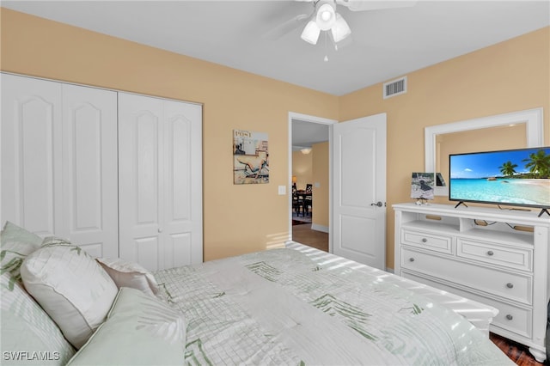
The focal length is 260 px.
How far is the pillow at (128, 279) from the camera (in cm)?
115.3
